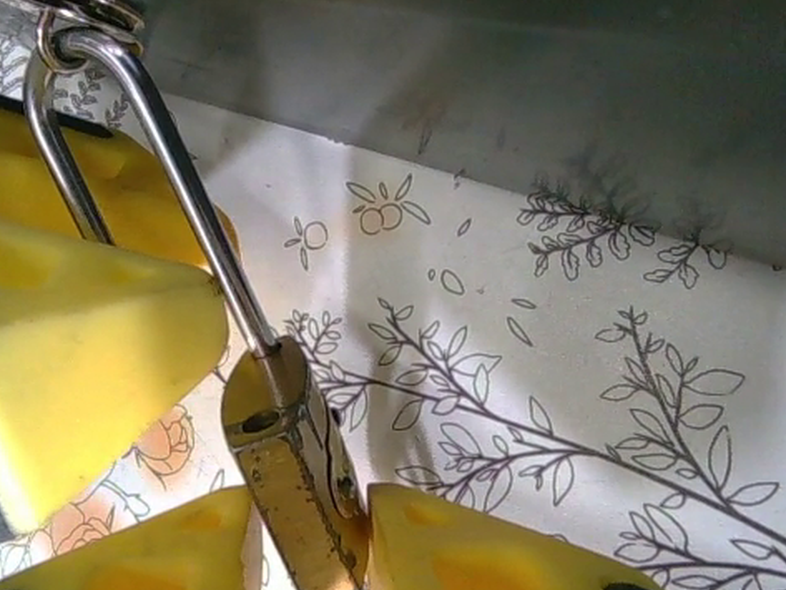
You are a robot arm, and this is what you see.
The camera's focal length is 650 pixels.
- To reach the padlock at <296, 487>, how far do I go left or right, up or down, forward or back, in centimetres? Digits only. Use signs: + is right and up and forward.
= (-0.2, +1.3, -0.8)
